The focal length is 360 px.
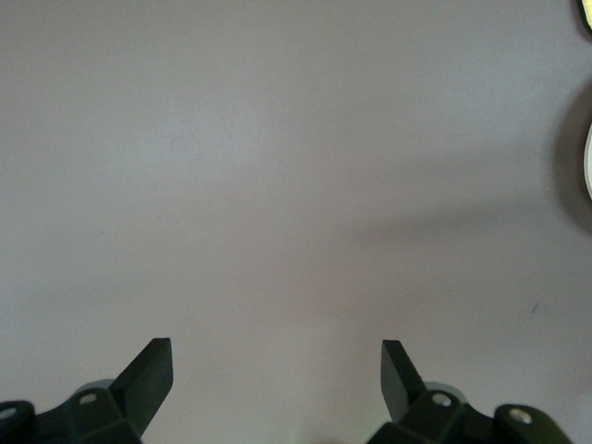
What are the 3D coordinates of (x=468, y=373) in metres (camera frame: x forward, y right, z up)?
(0.633, 0.302, -0.262)

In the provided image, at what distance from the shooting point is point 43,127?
58.9 centimetres

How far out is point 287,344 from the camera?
0.642 metres

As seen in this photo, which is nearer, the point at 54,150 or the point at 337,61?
the point at 337,61

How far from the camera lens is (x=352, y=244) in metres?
0.596

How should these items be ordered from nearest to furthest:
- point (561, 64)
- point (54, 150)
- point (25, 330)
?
point (561, 64) → point (54, 150) → point (25, 330)

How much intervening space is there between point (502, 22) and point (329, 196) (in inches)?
14.00

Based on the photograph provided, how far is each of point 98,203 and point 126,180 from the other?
6.7 centimetres

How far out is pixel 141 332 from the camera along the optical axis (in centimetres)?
65.6

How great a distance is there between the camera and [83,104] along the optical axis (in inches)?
22.73

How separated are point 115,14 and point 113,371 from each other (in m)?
0.621

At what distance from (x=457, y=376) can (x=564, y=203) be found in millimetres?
342

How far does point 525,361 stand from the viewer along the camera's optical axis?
621 mm

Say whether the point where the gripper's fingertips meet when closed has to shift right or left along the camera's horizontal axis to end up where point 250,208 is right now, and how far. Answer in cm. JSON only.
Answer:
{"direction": "left", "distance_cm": 7.0}

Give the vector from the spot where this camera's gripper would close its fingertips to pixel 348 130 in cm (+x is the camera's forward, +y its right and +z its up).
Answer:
(39.5, 8.7, 21.1)

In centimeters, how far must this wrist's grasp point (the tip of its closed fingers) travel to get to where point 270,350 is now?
51.0

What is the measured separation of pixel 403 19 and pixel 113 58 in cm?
45.0

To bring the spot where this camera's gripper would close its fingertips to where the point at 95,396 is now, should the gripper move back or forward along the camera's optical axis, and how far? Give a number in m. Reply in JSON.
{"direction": "back", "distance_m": 0.058}

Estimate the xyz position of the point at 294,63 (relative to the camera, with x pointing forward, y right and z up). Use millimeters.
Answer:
(544, -7, 248)

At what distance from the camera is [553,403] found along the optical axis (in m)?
0.634

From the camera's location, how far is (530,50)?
1.712 ft

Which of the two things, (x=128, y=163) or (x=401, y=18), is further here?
(x=128, y=163)

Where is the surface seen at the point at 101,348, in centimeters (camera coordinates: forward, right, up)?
(66.9, -37.2, -23.0)

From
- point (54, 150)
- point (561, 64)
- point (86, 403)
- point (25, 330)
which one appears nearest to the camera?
point (86, 403)

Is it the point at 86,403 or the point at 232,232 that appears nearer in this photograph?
the point at 86,403

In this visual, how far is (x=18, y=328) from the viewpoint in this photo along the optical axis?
0.671 m

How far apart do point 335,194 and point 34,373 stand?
0.671 metres
